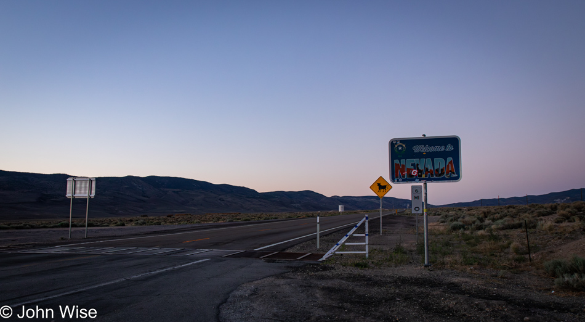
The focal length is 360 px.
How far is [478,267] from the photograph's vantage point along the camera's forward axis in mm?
9930

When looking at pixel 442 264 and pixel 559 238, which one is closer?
pixel 442 264

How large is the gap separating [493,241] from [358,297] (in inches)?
436

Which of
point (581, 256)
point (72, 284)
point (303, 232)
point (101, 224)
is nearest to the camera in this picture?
point (72, 284)

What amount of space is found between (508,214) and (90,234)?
108 ft

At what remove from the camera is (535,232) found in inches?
682

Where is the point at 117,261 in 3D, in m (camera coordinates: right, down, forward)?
(-5.43, 3.13, 11.28)

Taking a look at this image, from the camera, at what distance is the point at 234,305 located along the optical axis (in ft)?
20.4

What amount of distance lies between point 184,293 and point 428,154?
7369 millimetres

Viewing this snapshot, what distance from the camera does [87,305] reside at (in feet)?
20.3

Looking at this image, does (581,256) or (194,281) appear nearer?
(194,281)

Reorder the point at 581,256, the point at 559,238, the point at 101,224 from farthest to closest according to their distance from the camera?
the point at 101,224 > the point at 559,238 > the point at 581,256

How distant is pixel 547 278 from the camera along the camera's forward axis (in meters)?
8.61

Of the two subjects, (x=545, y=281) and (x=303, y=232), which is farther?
(x=303, y=232)

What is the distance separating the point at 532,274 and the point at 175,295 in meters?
8.57

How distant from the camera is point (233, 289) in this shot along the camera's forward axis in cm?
742

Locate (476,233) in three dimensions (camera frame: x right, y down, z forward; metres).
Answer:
(9.68, 3.80, 19.03)

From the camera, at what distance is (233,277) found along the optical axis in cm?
869

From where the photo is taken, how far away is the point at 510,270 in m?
9.71

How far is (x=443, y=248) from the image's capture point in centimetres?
1366

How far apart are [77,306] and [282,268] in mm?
5279

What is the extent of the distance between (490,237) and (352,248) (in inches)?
258

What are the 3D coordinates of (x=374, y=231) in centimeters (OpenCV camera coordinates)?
(583, 500, 2592)
